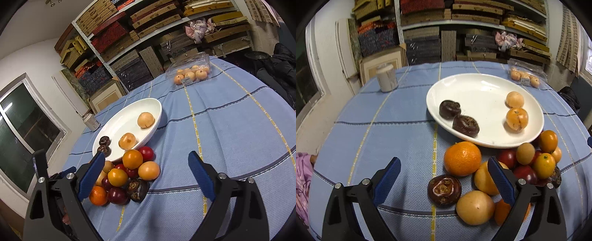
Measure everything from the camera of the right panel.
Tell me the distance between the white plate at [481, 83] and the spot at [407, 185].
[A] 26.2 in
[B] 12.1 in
B
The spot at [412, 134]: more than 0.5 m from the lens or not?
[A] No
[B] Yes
A
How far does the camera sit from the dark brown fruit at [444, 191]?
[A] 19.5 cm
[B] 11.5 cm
B
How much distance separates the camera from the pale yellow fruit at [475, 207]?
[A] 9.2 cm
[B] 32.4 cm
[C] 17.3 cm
A
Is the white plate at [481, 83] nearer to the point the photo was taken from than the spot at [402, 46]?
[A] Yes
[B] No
A
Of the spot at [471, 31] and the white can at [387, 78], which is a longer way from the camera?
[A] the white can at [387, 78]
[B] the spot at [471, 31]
B
